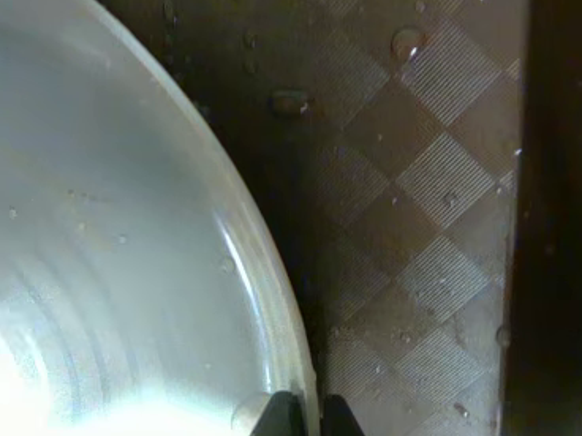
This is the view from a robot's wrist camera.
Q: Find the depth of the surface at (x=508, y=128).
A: 88 mm
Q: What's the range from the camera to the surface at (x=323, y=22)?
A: 91 mm
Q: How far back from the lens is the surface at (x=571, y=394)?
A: 95 mm
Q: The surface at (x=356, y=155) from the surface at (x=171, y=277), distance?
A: 45 mm
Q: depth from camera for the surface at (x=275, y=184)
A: 96 mm
